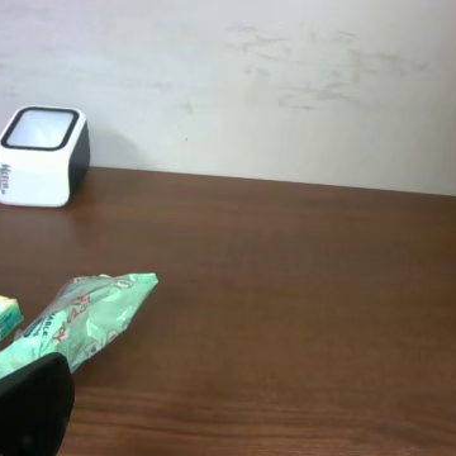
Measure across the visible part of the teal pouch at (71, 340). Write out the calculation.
Actual size: about 4.6 cm
Opposite edges: (43, 310), (87, 358)
Size in pixels = sqrt((87 - 43)^2 + (358 - 310)^2) = 65 px
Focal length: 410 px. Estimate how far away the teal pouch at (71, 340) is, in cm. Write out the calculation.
Distance from the camera = focal length * actual size / size in pixels = 410 * 4.6 / 65 = 29.0 cm
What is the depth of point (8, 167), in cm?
46.8
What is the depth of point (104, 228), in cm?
46.6
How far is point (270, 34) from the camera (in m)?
0.550
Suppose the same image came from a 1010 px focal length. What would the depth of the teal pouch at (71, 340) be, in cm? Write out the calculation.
Distance from the camera = focal length * actual size / size in pixels = 1010 * 4.6 / 65 = 71.5 cm
